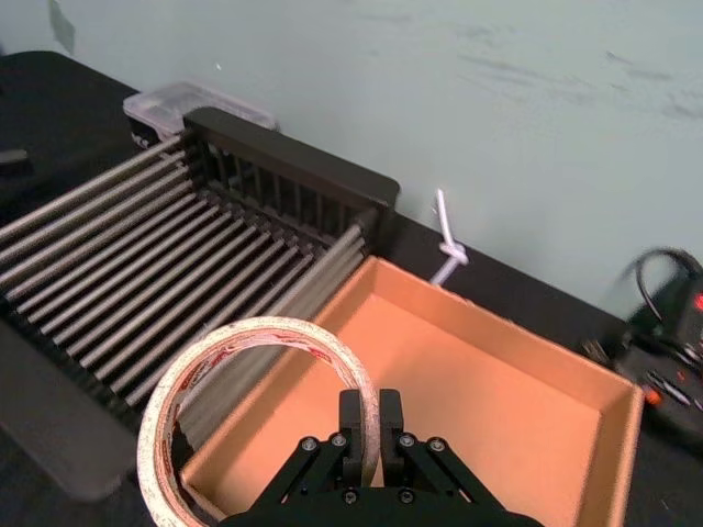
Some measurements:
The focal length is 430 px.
1. What's the distance to the white tape at pixel [264, 327] from the camera position?
~19.1 centimetres
2. Say whether the spot at [469, 298] sits closer to the lens than the spot at [223, 401] does. (yes/no)
no
3. What is the direct line distance between the spot at [33, 73] and the white tape at pixel [264, 327]?
~69.9 centimetres
4. Judging by depth only, is the spot at [84, 424] nearer to the viewer than the spot at [33, 73]? (yes/no)
yes
5. From where this photo was taken, how far away is the spot at [557, 125]?
~31.1 centimetres
6. Say which is nearer to the lens: the spot at [269, 259] or the spot at [578, 130].
the spot at [578, 130]
7. I'm wondering how far the spot at [223, 401] is from the spot at [269, 259].
~16.2 centimetres
